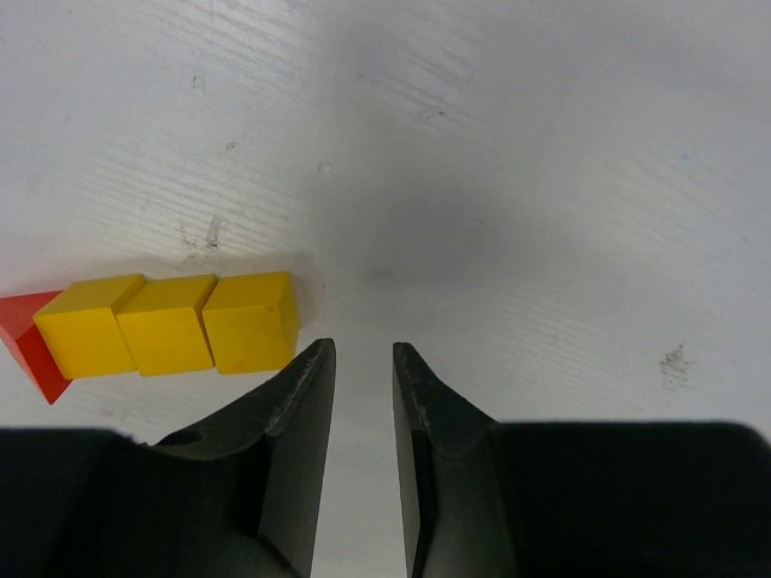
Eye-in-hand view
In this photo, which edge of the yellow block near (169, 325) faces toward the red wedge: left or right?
left

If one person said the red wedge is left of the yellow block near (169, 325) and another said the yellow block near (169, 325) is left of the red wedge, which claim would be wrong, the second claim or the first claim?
the second claim

